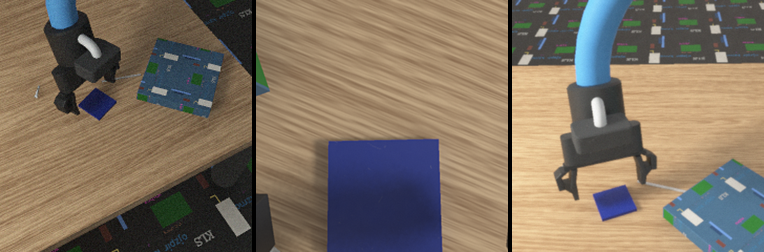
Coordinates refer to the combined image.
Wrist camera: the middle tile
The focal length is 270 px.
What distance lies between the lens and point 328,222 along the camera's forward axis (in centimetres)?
11.9

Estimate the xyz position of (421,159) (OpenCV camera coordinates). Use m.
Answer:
(0.018, 0.015, 0.119)

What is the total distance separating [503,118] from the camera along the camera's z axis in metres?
0.122

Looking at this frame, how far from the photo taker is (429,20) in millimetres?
131

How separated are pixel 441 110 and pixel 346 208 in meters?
0.061

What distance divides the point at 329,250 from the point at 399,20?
110mm

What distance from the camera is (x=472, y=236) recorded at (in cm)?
11.8

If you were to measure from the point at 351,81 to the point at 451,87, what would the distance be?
0.048 m

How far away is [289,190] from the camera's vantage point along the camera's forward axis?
128mm

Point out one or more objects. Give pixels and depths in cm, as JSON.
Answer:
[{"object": "tile", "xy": [384, 196], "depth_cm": 11.8}]

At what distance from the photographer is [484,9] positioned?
0.129m

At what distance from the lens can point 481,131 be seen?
123 millimetres

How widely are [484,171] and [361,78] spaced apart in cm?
7.3

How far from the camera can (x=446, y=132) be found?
4.89 inches

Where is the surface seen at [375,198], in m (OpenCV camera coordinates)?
(-0.003, 0.032, 0.119)
